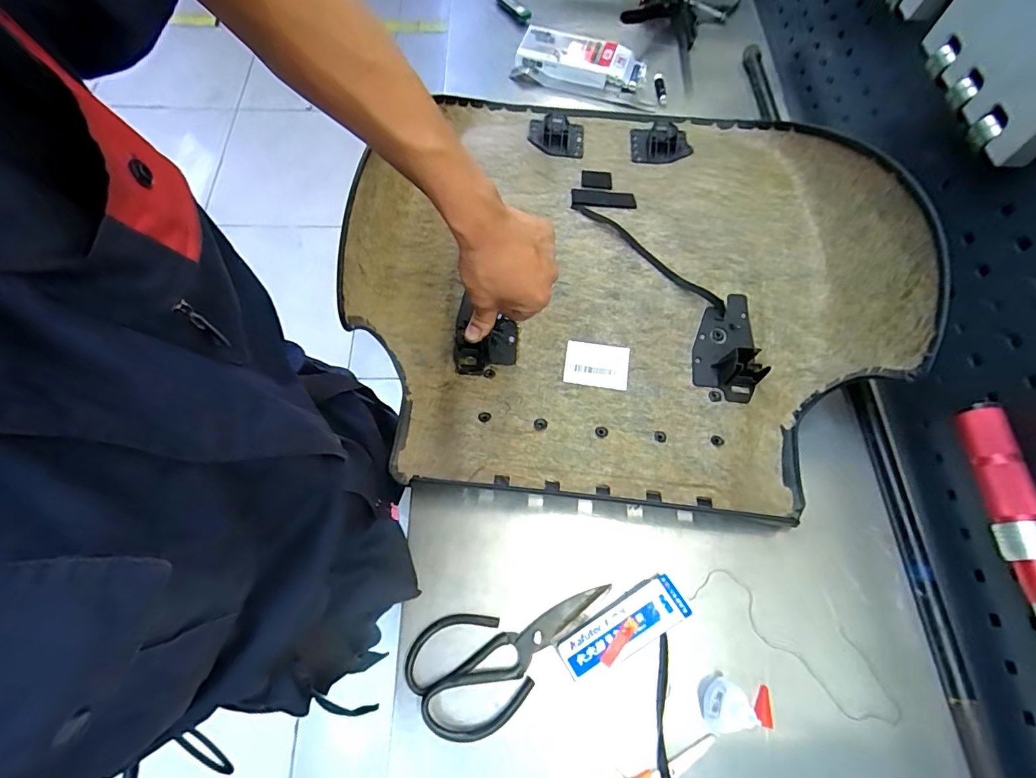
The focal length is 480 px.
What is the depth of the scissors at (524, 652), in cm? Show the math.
Edge pixels: (587, 589), (470, 742)
True size parallel to the image plane: about 17.9 cm
Size in the image = sqrt((587 - 470)^2 + (742 - 589)^2) = 193 px
Depth = focal length * true size / size in the image = 480 * 17.9 / 193 = 44.5 cm
